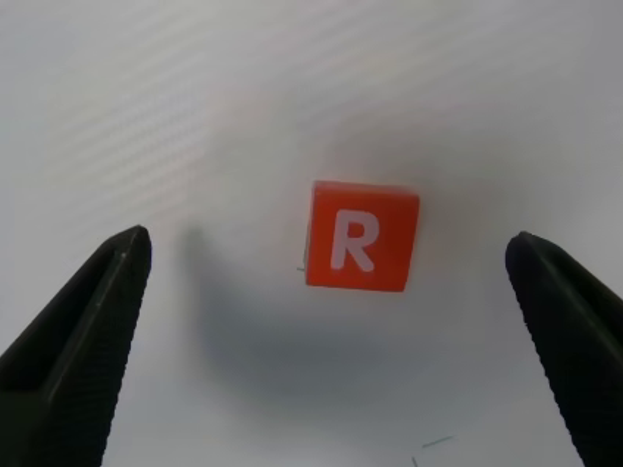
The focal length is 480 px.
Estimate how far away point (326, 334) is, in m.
0.16
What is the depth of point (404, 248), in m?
0.13
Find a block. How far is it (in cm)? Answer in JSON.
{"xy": [363, 218], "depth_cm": 13.1}
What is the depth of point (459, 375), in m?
0.17
